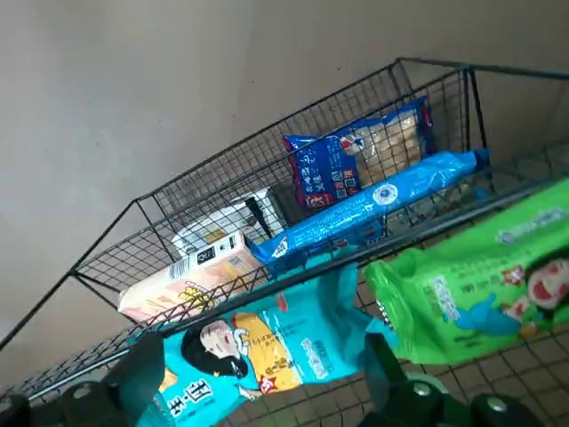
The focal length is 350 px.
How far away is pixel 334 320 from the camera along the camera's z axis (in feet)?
0.468

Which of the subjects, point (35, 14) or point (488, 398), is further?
point (35, 14)

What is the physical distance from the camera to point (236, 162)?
518 millimetres

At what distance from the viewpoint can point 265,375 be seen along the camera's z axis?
0.147m

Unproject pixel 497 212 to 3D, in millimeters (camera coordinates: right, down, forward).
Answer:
(97, -1, 157)

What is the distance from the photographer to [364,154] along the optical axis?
441 mm

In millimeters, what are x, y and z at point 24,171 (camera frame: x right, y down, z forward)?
(-429, -72, 561)

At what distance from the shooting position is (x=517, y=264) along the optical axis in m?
0.124

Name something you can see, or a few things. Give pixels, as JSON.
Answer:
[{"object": "wire rack", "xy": [266, 133]}]

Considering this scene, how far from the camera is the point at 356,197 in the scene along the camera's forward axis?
326 mm

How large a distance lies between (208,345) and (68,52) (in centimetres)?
55.1

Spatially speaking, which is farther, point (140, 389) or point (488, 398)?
point (140, 389)

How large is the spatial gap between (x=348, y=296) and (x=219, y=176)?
0.408 m

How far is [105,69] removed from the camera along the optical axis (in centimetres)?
51.1

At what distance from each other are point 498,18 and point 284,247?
1.353 ft

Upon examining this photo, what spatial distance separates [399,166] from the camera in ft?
1.481

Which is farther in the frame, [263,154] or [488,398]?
[263,154]

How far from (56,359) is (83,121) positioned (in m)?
0.453
